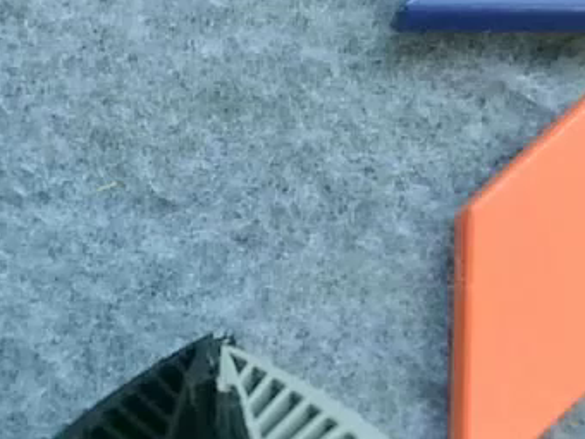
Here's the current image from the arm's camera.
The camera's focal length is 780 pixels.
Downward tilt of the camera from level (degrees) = 82
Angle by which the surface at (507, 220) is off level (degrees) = 2
